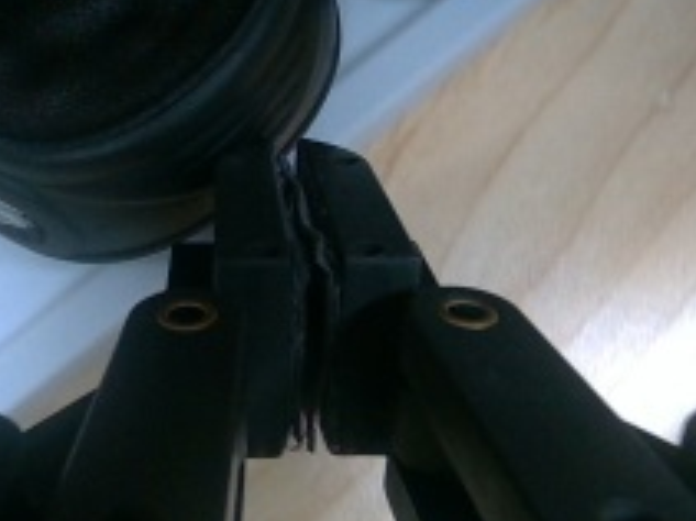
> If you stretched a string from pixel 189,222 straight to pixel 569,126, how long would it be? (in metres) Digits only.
0.07
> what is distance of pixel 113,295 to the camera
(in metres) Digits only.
0.12
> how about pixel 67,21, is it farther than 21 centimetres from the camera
no
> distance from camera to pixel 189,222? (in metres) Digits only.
0.10
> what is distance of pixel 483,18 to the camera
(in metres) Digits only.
0.13
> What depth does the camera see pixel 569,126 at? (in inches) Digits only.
5
